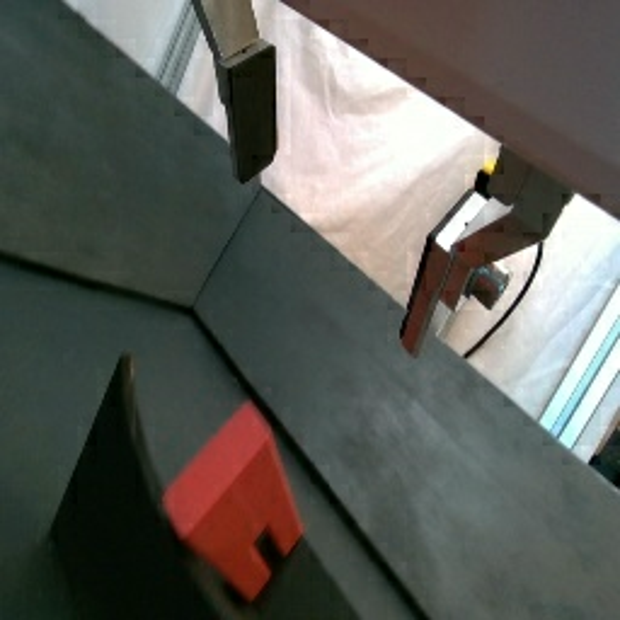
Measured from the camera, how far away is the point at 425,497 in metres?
0.343

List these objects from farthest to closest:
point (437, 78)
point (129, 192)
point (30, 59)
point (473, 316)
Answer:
point (473, 316), point (129, 192), point (30, 59), point (437, 78)

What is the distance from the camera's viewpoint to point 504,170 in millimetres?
91

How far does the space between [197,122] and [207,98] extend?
369 millimetres

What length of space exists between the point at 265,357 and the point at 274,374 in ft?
0.070

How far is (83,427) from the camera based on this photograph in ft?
0.763

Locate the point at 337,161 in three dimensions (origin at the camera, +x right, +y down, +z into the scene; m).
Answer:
(0.059, -0.192, 0.642)

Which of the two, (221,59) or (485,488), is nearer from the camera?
(221,59)

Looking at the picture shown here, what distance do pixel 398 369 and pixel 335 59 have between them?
473mm

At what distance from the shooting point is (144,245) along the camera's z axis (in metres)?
0.415

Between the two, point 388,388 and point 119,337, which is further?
point 388,388

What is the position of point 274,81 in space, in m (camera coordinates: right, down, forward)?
(-0.011, -0.067, 0.146)

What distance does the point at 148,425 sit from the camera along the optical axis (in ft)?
0.895

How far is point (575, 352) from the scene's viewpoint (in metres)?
0.458

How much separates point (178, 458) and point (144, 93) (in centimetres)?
33.0

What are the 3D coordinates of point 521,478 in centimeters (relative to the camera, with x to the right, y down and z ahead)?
(20.6, 11.7, 35.4)

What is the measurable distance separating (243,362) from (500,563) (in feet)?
0.924

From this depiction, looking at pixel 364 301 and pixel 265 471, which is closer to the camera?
pixel 265 471

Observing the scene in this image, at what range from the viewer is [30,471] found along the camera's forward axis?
19.0 centimetres

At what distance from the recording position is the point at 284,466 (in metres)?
0.350

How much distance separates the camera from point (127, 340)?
33.9cm

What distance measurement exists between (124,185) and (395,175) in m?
0.387

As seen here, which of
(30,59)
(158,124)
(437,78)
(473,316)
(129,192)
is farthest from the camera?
(473,316)
